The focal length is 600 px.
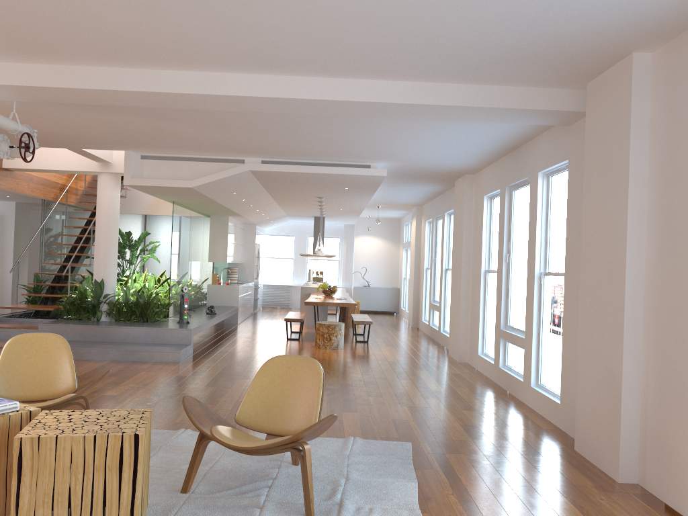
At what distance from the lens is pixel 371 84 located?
4668 millimetres

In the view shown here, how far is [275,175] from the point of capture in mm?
8180

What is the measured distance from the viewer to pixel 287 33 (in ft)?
12.5

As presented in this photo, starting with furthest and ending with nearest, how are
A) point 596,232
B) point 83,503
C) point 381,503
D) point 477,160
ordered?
1. point 477,160
2. point 596,232
3. point 381,503
4. point 83,503

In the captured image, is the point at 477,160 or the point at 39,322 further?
the point at 39,322

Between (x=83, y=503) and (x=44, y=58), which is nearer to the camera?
(x=83, y=503)

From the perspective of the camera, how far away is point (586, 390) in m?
4.37

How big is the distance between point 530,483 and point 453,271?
555 cm

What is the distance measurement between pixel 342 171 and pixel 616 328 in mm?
4542

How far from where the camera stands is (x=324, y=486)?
358 centimetres

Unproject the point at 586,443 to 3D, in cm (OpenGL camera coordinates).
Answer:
(177, -136, -435)

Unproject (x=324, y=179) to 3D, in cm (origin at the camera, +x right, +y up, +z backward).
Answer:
(-28, 110, -832)

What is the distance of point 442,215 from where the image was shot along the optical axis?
35.7 ft

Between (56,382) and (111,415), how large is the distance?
157 centimetres

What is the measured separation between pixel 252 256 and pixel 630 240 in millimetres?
11952

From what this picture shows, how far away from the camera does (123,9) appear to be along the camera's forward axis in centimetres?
351

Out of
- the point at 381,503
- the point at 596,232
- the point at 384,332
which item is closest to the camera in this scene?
the point at 381,503

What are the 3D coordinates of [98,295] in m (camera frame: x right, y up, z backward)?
(-3.60, -0.55, -8.74)

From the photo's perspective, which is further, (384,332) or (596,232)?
(384,332)

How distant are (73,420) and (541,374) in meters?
4.39

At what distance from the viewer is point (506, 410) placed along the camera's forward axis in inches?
225

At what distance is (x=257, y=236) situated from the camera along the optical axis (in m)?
15.4

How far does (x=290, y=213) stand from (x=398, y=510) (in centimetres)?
1150
